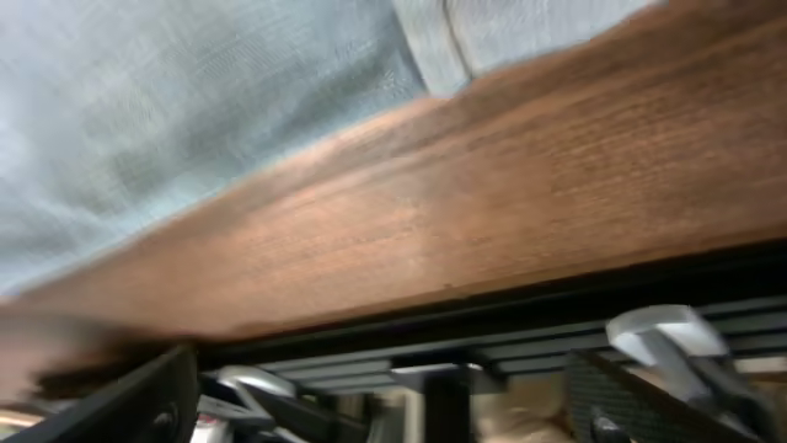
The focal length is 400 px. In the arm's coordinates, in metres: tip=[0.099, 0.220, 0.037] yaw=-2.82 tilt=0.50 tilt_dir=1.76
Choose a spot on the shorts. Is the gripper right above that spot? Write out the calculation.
Shorts: pixel (185, 111)
Going straight down, the gripper lands at: (401, 202)
Offset right in the picture: about -0.051 m
Offset up in the picture: about 0.038 m
Picture right, in the arm's axes = (cos(yaw), sin(yaw)) = (cos(-2.82), sin(-2.82)) = (-0.949, -0.316)
Picture up, in the arm's axes = (-sin(yaw), cos(yaw)) = (0.316, -0.949)
Move = offset right * picture right + offset up * picture up = -0.051 * (-0.949, -0.316) + 0.038 * (0.316, -0.949) = (0.060, -0.020) m
New position = tip + move = (0.099, 0.220) + (0.060, -0.020) = (0.159, 0.200) m
Distance to move = sqrt(0.060^2 + (-0.020)^2) = 0.063 m
Lined up (within 0.02 m)? 0.063 >= 0.02, so no
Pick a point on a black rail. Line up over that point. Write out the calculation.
Black rail: pixel (493, 332)
Going straight down, the gripper lands at: (401, 202)
Offset right in the picture: about 0.040 m
Offset up in the picture: about -0.061 m
Picture right, in the arm's axes = (cos(yaw), sin(yaw)) = (cos(-2.82), sin(-2.82)) = (-0.949, -0.316)
Picture up, in the arm's axes = (-sin(yaw), cos(yaw)) = (0.316, -0.949)
Move = offset right * picture right + offset up * picture up = 0.040 * (-0.949, -0.316) + (-0.061) * (0.316, -0.949) = (-0.057, 0.045) m
New position = tip + move = (0.099, 0.220) + (-0.057, 0.045) = (0.042, 0.265) m
Distance to move = sqrt((-0.057)^2 + 0.045^2) = 0.073 m
Lined up before the move (within 0.02 m)? 0.073 >= 0.02, so no
